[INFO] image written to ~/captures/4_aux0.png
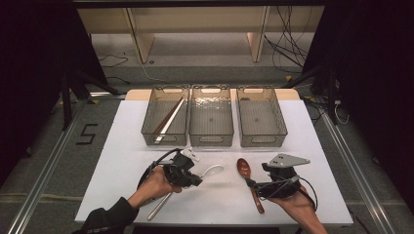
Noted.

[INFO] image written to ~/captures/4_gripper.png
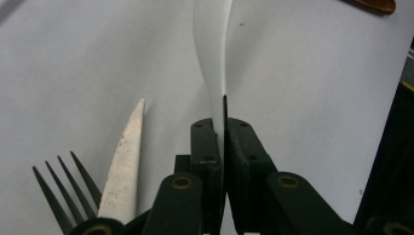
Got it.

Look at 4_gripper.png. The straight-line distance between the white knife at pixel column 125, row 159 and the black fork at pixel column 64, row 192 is 3.4 cm.
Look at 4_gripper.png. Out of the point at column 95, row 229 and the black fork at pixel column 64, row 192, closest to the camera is the point at column 95, row 229.
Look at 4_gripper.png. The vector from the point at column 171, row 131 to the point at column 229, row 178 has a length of 6.9 cm.
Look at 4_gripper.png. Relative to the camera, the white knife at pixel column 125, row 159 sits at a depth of 13.7 cm.
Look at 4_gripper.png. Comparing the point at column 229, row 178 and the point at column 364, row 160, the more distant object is the point at column 364, row 160.
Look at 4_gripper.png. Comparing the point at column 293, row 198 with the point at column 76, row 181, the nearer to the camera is the point at column 293, row 198.
